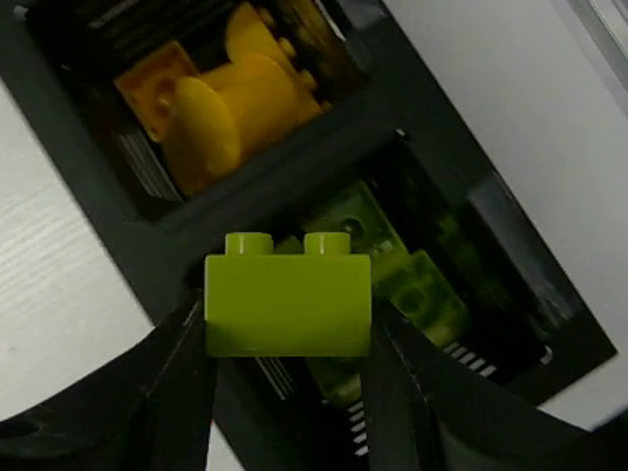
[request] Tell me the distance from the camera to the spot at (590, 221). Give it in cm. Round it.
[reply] 31 cm.
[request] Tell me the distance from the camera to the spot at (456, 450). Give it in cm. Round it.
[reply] 6 cm.
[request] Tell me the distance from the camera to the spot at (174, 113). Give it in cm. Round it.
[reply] 24 cm.
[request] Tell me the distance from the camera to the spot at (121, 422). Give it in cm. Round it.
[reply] 8 cm.
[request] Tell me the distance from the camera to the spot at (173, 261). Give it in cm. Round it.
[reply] 18 cm.
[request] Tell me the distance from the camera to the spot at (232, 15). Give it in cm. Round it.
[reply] 27 cm.
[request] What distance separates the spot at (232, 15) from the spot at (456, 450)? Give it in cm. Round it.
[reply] 24 cm.
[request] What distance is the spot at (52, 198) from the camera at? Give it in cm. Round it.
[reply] 31 cm.
